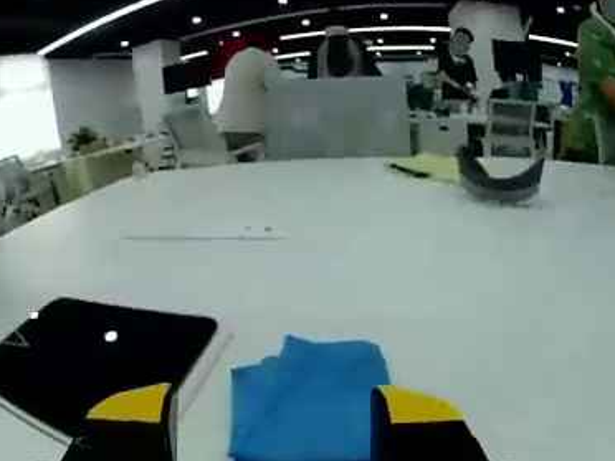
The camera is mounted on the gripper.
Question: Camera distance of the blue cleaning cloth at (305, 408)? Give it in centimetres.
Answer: 18.7 cm

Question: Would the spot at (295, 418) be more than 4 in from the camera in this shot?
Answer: yes

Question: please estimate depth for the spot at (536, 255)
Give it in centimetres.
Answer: 37.1 cm

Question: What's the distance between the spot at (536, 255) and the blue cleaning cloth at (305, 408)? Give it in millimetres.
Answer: 352 mm

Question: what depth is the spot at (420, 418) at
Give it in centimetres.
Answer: 8.1 cm

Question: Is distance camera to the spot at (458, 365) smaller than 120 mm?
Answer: no

